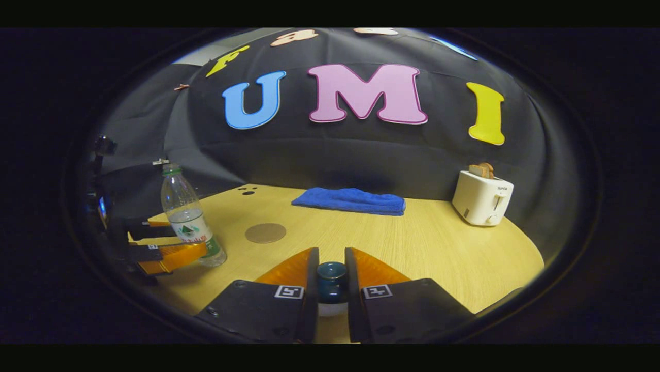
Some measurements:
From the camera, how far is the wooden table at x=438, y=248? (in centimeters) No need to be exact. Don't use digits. Twenty-nine centimetres
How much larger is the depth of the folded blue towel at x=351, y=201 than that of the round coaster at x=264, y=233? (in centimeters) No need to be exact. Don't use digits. Nineteen centimetres
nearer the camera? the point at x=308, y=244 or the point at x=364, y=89 The point at x=308, y=244
